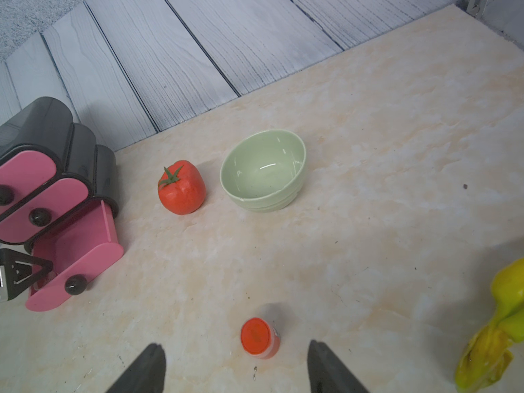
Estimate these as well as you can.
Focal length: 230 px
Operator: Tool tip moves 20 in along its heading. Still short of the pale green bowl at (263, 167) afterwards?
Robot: No
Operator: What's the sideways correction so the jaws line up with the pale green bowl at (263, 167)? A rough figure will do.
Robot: 4 cm to the right
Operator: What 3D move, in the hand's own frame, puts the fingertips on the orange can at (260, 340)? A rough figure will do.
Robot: 2 cm to the right, then 10 cm down, then 8 cm forward
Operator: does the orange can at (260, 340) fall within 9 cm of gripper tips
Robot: No
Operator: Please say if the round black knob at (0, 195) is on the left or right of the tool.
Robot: Left
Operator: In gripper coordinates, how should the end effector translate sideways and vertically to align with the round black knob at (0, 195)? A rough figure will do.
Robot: 35 cm to the left, then 4 cm down
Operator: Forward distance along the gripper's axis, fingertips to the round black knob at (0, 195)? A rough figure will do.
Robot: Approximately 25 cm
